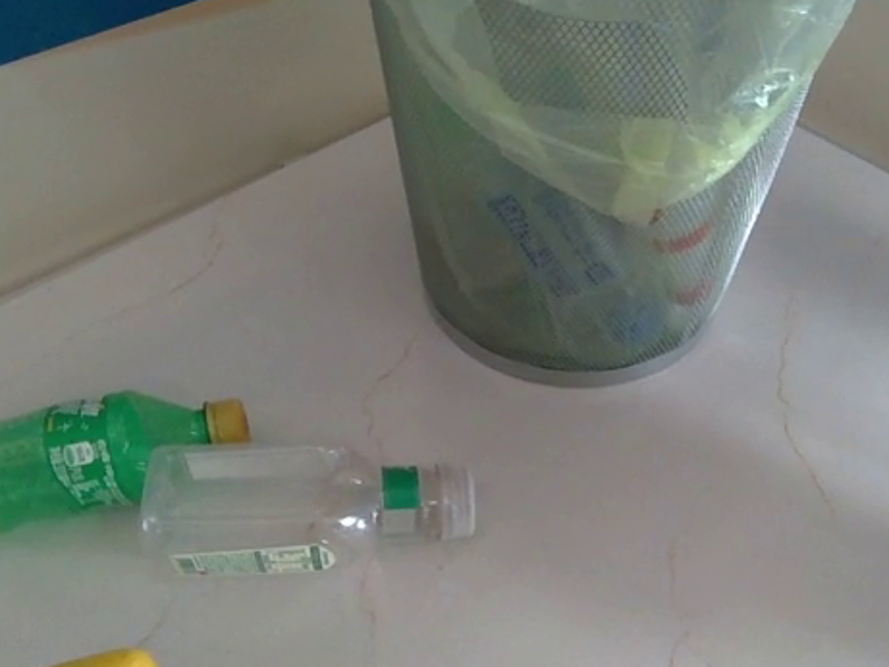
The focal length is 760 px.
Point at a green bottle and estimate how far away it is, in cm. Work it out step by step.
Position in the image: (39, 463)
Edges: (69, 401), (90, 509)
Apparent size = sqrt((90 - 69)^2 + (509 - 401)^2) = 110 px
Physical size: about 5.8 cm
Depth = focal length * physical size / apparent size = 760 * 5.8 / 110 = 40.1 cm
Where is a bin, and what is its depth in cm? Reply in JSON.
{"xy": [577, 272], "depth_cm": 40.6}
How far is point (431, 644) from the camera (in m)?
0.385
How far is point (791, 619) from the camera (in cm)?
40.0
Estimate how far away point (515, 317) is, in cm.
44.8
